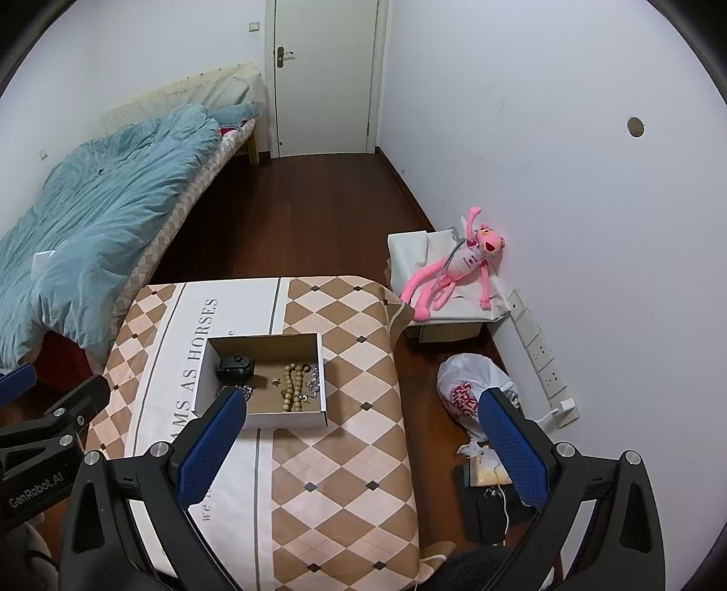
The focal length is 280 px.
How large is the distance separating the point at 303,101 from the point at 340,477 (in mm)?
2480

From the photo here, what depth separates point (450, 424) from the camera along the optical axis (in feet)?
2.67

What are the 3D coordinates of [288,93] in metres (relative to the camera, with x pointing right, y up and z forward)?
(-0.593, 1.758, 1.725)

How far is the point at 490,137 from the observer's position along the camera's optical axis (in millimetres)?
757

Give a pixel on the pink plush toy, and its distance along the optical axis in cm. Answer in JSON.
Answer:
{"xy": [459, 268], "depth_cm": 90.2}

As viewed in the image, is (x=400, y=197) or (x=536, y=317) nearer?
(x=536, y=317)

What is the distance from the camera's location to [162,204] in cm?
66.4

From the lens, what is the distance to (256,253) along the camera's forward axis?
1.30 meters

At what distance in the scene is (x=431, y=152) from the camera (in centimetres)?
124.0

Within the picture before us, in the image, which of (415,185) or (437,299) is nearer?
(437,299)

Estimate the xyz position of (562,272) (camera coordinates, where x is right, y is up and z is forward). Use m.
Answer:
(0.515, 0.096, 0.580)

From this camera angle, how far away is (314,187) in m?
1.78

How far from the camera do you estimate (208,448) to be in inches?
2.89

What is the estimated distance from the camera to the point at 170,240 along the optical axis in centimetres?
73.0

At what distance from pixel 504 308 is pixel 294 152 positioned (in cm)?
222.1

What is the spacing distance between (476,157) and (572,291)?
0.62 m

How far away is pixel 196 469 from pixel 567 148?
81.9cm

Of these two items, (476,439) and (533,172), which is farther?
(476,439)
